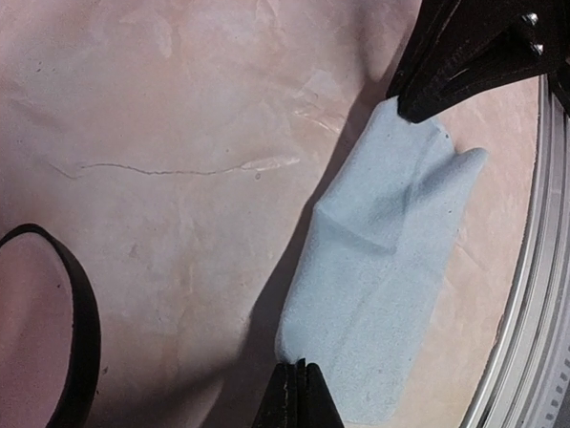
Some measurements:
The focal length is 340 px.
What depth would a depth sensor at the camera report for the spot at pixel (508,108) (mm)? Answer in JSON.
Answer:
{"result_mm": 181}
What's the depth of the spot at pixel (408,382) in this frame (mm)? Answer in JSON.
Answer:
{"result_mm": 125}
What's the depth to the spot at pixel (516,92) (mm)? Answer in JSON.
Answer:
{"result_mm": 191}
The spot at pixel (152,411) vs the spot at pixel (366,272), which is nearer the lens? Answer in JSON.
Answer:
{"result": "spot at pixel (152,411)"}
